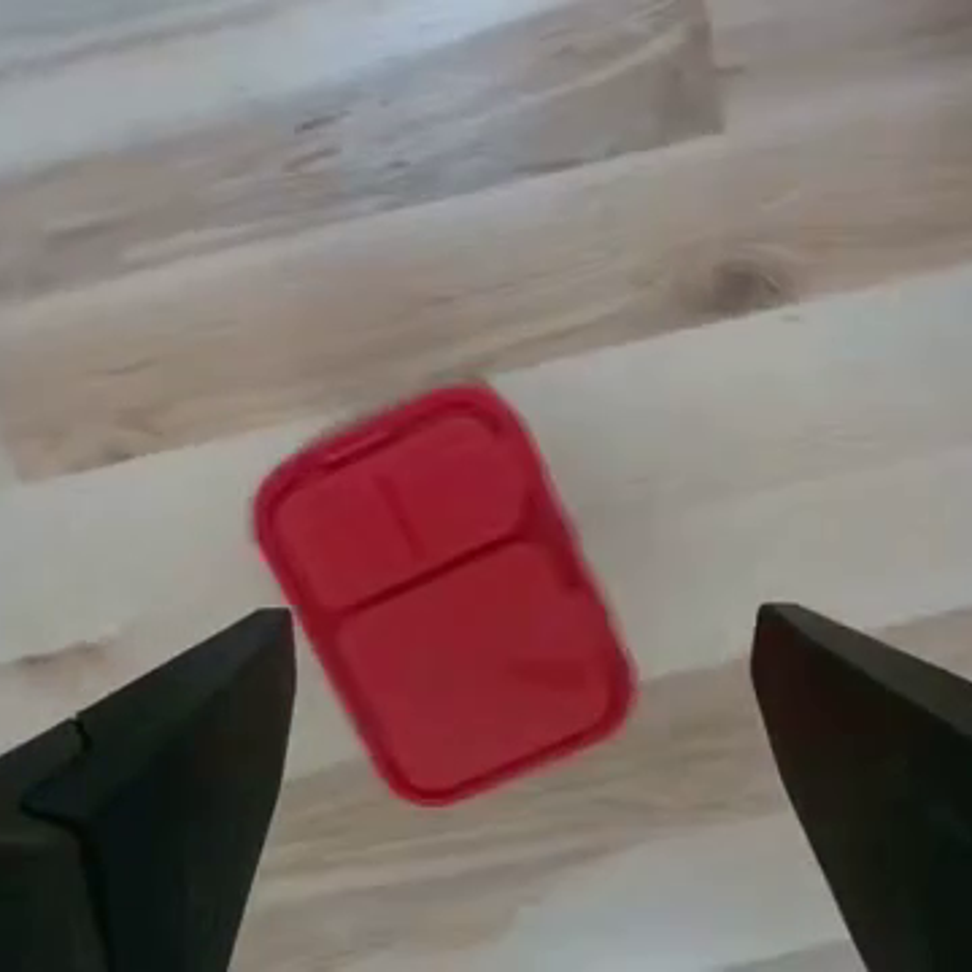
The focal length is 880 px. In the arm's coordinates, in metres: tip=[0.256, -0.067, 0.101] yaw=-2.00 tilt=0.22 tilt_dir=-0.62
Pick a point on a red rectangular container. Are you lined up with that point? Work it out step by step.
Red rectangular container: pixel (446, 592)
Going straight down, the gripper lands at: (513, 583)
Error right in the picture ≈ -0.011 m
Error up in the picture ≈ -0.001 m
Picture right, in the arm's axes = (cos(yaw), sin(yaw)) = (cos(-2.00), sin(-2.00)) = (-0.416, -0.909)
Picture up, in the arm's axes = (-sin(yaw), cos(yaw)) = (0.909, -0.416)
Move = error right · picture right + error up · picture up = -0.011 · (-0.416, -0.909) + (-0.001) · (0.909, -0.416) = (0.004, 0.010) m
Goal = tip + move = (0.256, -0.067) + (0.004, 0.010) = (0.260, -0.057) m
Distance to move = √(0.004² + 0.010²) = 0.011 m
Lined up (within 0.02 m)? 0.011 < 0.02, so yes
